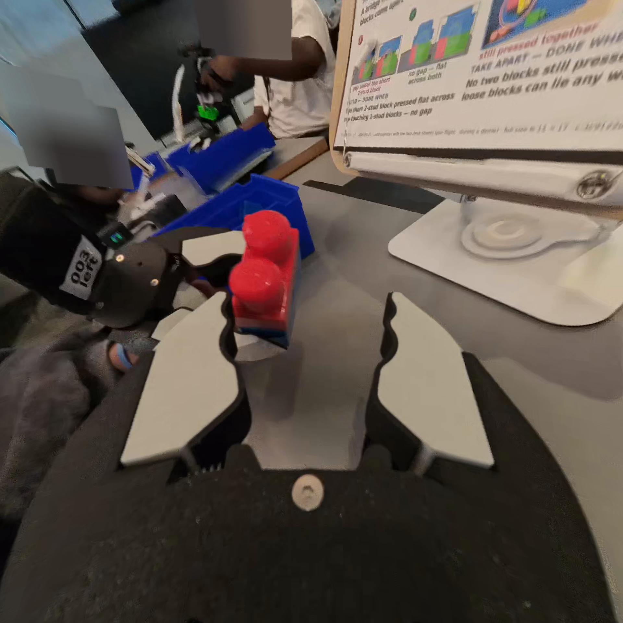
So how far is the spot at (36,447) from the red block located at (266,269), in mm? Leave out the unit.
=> 320
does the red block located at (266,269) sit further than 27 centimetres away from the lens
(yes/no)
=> No
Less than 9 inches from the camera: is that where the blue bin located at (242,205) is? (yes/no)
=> No
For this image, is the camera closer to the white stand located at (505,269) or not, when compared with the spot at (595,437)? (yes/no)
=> No
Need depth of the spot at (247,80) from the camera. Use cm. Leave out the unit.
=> 327.0
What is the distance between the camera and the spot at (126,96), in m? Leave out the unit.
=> 2.834
